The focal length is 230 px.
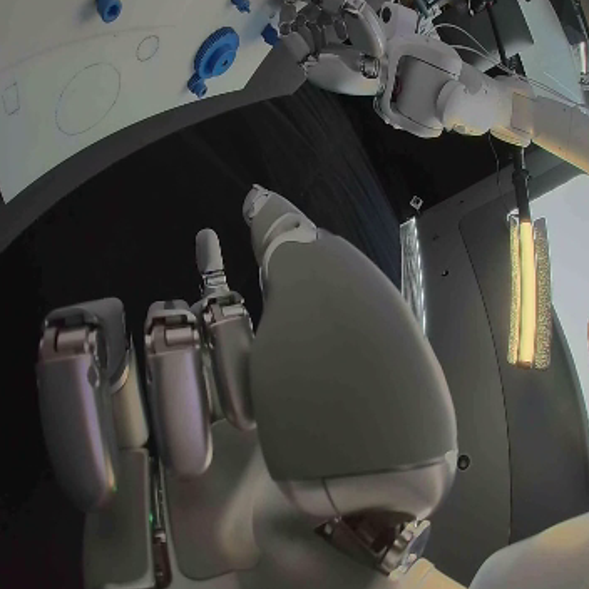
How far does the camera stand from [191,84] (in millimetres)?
215

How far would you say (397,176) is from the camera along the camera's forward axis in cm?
245.7

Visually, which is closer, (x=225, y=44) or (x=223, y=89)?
(x=225, y=44)

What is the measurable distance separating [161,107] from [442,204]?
2938 millimetres

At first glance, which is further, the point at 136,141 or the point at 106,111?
the point at 136,141

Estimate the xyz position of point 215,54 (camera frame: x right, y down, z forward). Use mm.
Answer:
(-87, -222, 190)

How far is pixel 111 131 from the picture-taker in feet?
0.543

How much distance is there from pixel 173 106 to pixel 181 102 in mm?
14

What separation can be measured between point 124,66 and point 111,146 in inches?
4.83

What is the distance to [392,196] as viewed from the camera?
8.520 feet

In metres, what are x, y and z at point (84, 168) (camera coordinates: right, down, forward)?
(-0.253, -0.121, 0.180)

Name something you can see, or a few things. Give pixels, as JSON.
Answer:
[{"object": "palm", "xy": [238, 432]}]

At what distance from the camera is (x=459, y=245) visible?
1845 mm

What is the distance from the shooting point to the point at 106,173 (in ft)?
0.725

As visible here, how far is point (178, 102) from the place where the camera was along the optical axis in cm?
23.4

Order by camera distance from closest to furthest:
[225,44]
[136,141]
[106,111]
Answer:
[106,111] → [225,44] → [136,141]

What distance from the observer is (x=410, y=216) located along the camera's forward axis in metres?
2.599

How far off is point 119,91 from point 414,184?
2951mm
